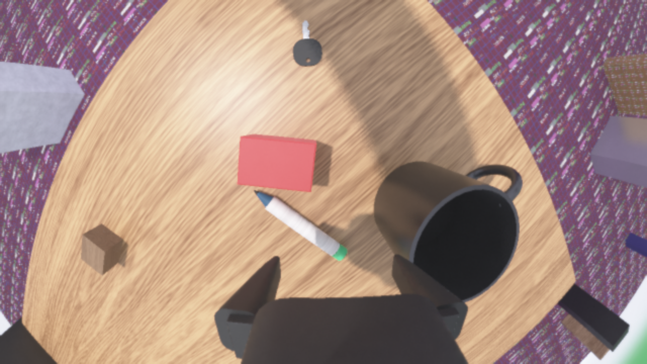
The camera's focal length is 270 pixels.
distance from the surface at 498,248 to the key located at 307,49:
233 millimeters.
the mug located at 457,230 to the block located at 276,162 dist:
184 millimeters.
farther target (the block located at 276,162, the marker located at 302,226):
The marker.
the mug located at 457,230 distance from viewpoint:
243 millimeters.
farther target (the key located at 307,49, the surface at 83,307):
The surface at 83,307.
